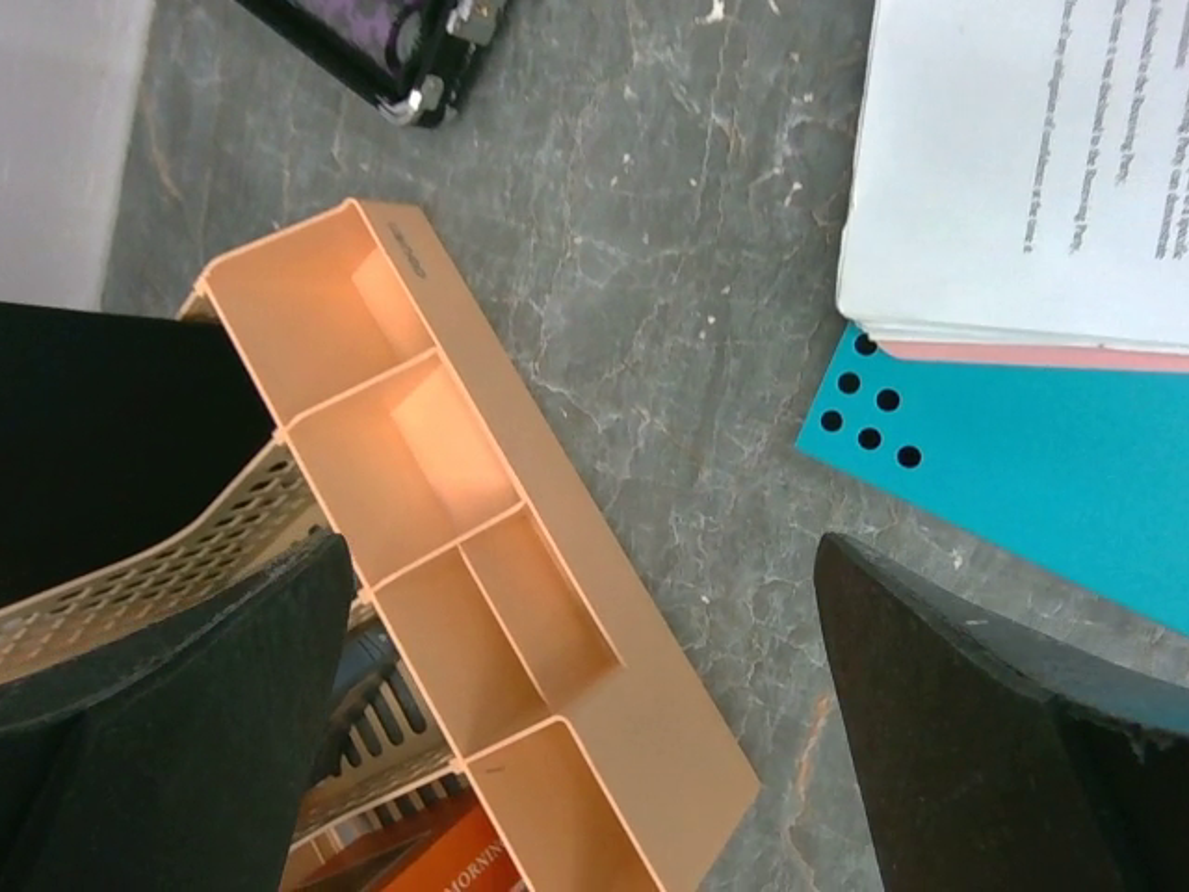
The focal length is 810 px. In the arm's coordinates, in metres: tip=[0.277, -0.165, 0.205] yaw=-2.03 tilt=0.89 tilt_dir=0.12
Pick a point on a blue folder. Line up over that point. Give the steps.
Blue folder: pixel (1173, 484)
Going straight down, the gripper lands at: (847, 430)
Error right in the picture ≈ 0.098 m
Error up in the picture ≈ -0.009 m
Picture right, in the arm's axes = (cos(yaw), sin(yaw)) = (cos(-2.03), sin(-2.03)) = (-0.443, -0.896)
Picture up, in the arm's axes = (-sin(yaw), cos(yaw)) = (0.896, -0.443)
Move = error right * picture right + error up * picture up = 0.098 * (-0.443, -0.896) + (-0.009) * (0.896, -0.443) = (-0.051, -0.084) m
New position = tip + move = (0.277, -0.165) + (-0.051, -0.084) = (0.226, -0.249) m
Length of the move = sqrt((-0.051)^2 + (-0.084)^2) = 0.098 m
Lined up to begin with (within 0.02 m)? 0.098 >= 0.02, so no
